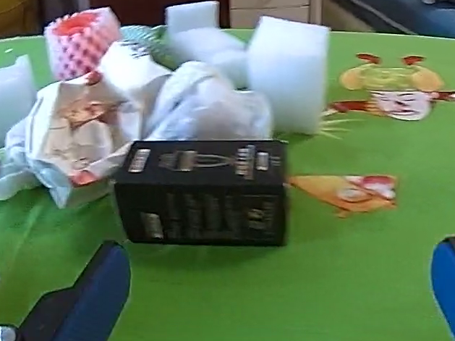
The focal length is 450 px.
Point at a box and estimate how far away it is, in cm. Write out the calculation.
Location: (204, 193)
Endpoints: (115, 193), (288, 193)
Size in pixels = 288 - 115 = 173 px
Actual size ~ 8.2 cm
Distance from the camera = focal length * actual size / size in pixels = 450 * 8.2 / 173 = 21.3 cm
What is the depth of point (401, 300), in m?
0.188
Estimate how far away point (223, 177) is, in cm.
20.4
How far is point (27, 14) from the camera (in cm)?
135.9
